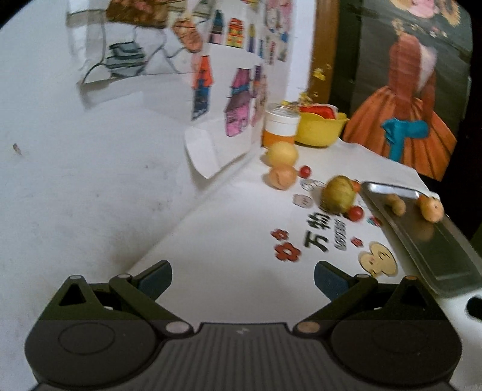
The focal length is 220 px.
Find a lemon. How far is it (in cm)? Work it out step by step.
Position in the image: (282, 152)
Endpoints: (266, 154), (298, 153)
Span in the image = sqrt((298 - 266)^2 + (154 - 153)^2) = 32 px
Real span ≈ 6.4 cm
Depth = focal length * real span / span in the image = 220 * 6.4 / 32 = 44.0 cm
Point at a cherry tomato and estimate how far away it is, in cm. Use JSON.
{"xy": [305, 171], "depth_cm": 41.6}
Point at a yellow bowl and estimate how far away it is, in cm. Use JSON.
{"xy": [317, 130], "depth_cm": 54.0}
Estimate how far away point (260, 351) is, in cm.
4.9
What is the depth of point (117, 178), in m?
0.168
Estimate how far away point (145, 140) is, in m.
0.187
